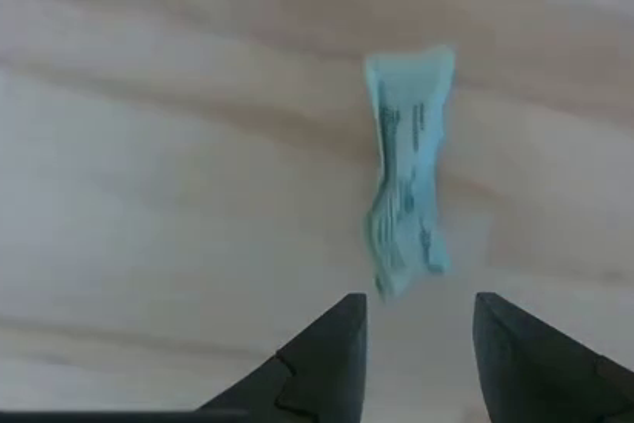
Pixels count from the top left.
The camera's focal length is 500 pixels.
[request] What tool-frame translation puts the tip on the pale green sachet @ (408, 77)?
[a] 0.003 metres to the left / 0.047 metres down / 0.023 metres forward
[b] 0.003 metres to the left / 0.047 metres up / 0.023 metres forward
[reply] b
